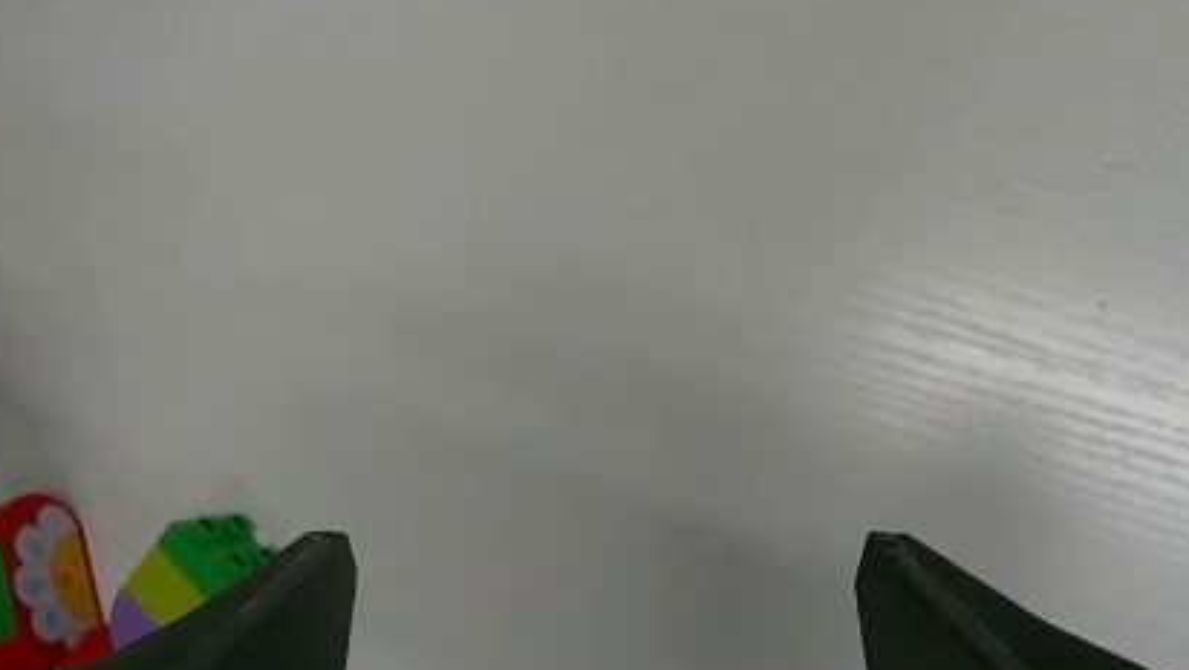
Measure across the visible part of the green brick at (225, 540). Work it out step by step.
True size ≈ 2.7 cm
Edges: (181, 569), (251, 524)
Size in the image = √((251 - 181)² + (569 - 524)²) = 83 px
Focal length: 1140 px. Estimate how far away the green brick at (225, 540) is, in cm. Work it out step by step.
Depth = focal length × true size / size in the image = 1140 × 2.7 / 83 = 37.1 cm
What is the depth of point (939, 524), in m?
0.319
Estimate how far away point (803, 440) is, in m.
0.331
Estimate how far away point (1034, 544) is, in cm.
31.1
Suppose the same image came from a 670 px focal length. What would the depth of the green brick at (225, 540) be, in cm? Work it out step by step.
Depth = focal length × true size / size in the image = 670 × 2.7 / 83 = 21.8 cm
